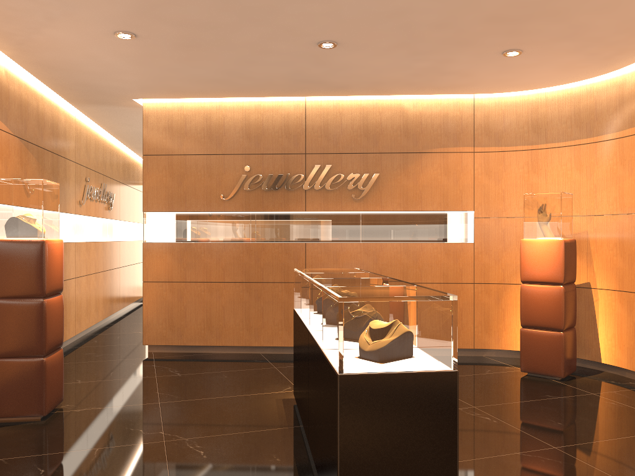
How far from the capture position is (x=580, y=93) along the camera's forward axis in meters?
6.41

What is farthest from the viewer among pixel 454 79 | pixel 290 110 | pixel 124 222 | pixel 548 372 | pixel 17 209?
pixel 124 222

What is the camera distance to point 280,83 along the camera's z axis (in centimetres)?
640

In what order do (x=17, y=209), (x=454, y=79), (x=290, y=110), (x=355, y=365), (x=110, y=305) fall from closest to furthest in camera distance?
(x=355, y=365) < (x=17, y=209) < (x=454, y=79) < (x=290, y=110) < (x=110, y=305)

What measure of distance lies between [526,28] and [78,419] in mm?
5026

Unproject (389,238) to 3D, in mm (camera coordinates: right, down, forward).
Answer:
(917, 4, 7043)

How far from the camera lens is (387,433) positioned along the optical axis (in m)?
2.68

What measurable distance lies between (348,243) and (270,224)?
104cm

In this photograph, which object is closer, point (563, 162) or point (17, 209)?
point (17, 209)

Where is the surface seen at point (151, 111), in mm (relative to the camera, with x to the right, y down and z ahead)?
(-2176, -1655, 7214)

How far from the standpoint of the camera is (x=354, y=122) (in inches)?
278

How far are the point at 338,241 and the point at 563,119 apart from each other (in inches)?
121

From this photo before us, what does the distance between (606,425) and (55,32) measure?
570cm

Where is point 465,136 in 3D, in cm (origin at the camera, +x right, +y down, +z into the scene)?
(188, -129, 698)

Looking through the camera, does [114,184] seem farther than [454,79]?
Yes

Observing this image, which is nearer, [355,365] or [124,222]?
[355,365]

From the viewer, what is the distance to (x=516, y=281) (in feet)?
22.5

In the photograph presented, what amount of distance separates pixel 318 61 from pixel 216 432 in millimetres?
3656

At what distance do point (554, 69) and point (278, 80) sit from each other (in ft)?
9.87

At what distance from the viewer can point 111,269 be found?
32.9 feet

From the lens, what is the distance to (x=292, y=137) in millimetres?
7106

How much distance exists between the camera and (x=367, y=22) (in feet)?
15.0

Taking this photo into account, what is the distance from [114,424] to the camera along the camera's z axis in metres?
4.46
